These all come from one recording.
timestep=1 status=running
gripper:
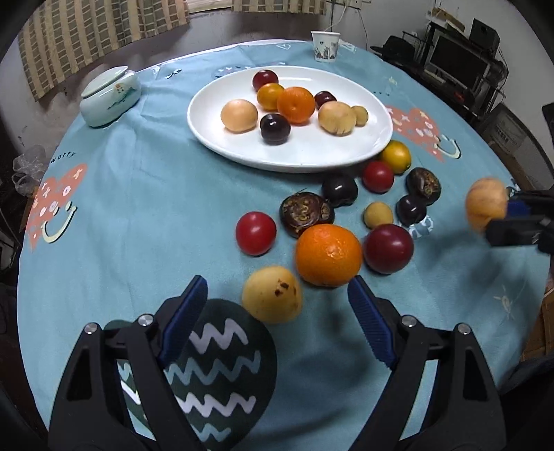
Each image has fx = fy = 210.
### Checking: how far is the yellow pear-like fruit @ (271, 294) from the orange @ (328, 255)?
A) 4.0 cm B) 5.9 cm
A

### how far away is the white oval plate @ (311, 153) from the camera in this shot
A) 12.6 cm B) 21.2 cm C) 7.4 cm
B

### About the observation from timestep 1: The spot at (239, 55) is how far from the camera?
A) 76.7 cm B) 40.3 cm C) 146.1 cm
B

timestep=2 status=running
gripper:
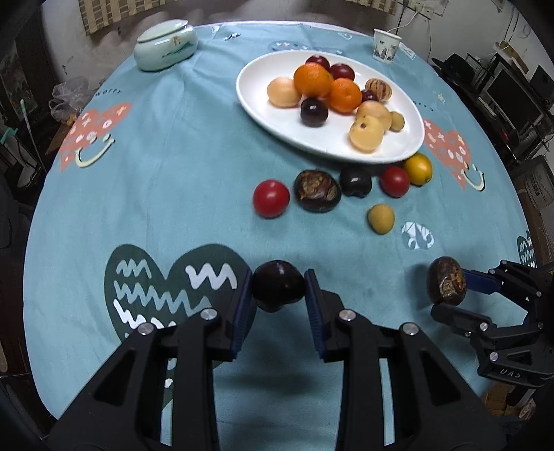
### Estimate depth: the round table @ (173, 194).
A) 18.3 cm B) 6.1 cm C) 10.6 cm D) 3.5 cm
A

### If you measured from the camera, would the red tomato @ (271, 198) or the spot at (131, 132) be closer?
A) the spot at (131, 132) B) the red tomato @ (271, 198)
B

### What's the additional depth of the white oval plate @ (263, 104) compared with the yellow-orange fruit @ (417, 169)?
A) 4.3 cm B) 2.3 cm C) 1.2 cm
A

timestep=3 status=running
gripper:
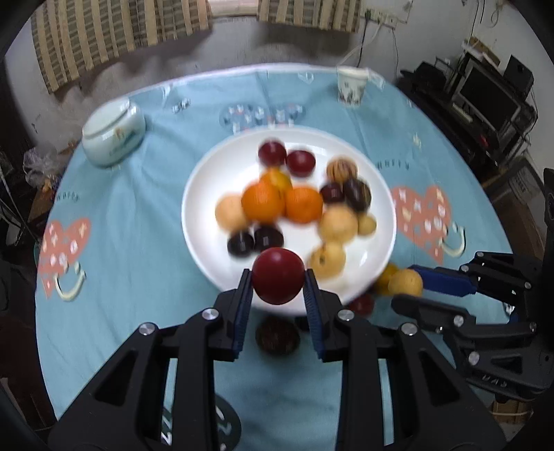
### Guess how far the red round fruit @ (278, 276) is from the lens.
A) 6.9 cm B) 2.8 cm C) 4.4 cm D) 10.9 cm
D

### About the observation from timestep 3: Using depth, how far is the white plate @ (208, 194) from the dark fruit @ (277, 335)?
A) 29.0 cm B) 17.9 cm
B

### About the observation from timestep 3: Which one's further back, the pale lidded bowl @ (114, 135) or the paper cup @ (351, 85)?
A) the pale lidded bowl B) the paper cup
B

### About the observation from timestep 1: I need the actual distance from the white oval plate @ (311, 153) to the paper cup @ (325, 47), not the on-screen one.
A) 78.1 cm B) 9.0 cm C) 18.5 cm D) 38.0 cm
D

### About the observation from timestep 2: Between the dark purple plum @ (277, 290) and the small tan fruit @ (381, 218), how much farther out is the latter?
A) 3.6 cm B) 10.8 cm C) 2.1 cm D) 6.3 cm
D

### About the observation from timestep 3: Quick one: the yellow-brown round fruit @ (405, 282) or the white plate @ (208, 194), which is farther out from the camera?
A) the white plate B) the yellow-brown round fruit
A

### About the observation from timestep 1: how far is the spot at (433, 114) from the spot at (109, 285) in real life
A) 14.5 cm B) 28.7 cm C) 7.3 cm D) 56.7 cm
D

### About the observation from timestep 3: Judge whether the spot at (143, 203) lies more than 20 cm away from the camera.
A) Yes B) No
A

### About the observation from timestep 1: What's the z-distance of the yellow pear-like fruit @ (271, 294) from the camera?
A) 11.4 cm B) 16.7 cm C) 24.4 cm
A

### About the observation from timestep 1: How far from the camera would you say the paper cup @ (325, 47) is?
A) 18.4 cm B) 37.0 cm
B

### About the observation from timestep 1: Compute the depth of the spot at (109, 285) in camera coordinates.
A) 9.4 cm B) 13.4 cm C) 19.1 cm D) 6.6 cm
B

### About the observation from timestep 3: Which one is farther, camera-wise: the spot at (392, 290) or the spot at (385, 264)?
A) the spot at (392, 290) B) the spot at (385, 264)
B

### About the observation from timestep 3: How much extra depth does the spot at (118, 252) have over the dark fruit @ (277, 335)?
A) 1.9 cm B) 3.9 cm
B

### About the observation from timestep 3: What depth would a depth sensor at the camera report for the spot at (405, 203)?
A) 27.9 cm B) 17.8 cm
A

